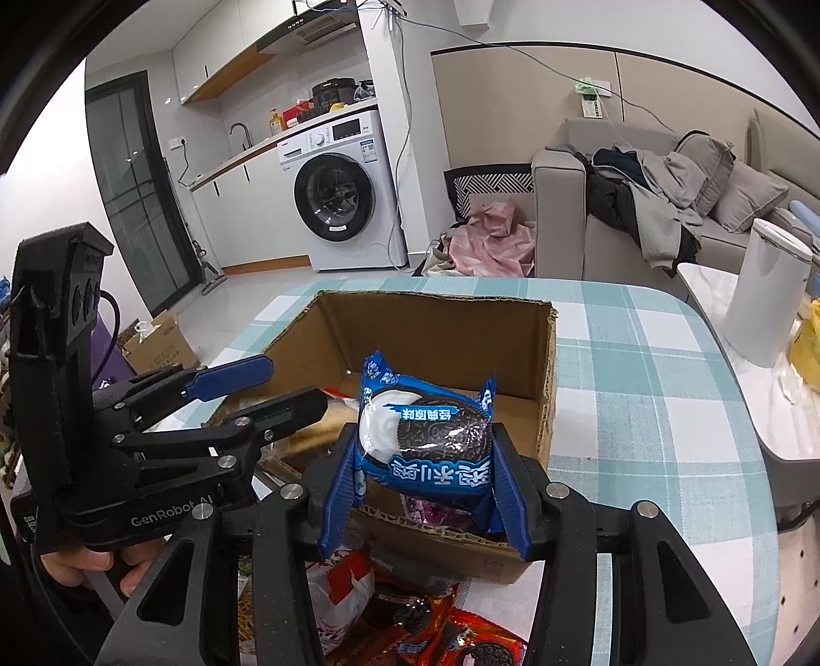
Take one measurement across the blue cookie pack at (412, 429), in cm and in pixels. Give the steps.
Physical size ≈ 4.7 cm
Edges: (358, 426), (491, 435)
Apparent size = √((491 − 358)² + (435 − 426)²) = 133 px
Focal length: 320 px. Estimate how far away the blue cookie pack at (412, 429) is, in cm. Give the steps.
Depth = focal length × physical size / apparent size = 320 × 4.7 / 133 = 11.3 cm
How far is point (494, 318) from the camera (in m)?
0.233
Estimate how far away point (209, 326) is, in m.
1.791
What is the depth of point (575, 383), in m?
0.293
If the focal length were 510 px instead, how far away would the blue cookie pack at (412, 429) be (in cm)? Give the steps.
Depth = focal length × physical size / apparent size = 510 × 4.7 / 133 = 18.0 cm
